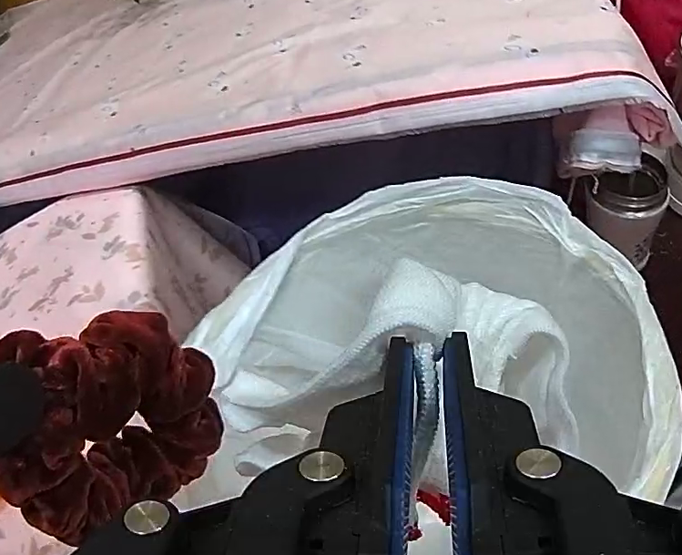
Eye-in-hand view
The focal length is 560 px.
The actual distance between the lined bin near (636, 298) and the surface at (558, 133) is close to 8 inches.
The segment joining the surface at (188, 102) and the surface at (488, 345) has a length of 16 inches.
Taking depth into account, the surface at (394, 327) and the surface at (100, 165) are 16 inches apart.
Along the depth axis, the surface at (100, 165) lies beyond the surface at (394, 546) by 15 inches.
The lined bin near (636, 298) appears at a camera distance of 9 inches.
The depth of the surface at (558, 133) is 16 inches.
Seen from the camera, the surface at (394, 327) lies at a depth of 5 inches.
